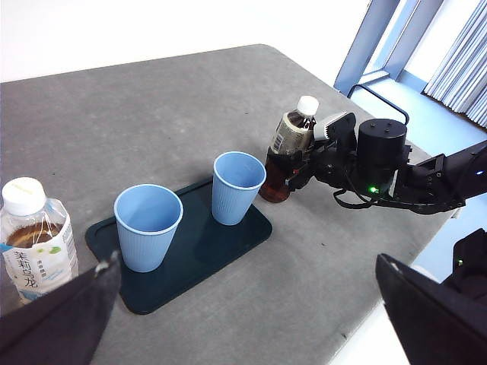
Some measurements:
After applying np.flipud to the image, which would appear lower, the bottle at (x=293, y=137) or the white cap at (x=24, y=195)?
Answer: the bottle
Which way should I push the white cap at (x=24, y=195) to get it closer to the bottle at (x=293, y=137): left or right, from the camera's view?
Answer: right
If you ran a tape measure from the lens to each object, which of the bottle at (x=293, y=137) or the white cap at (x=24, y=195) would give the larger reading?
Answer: the bottle
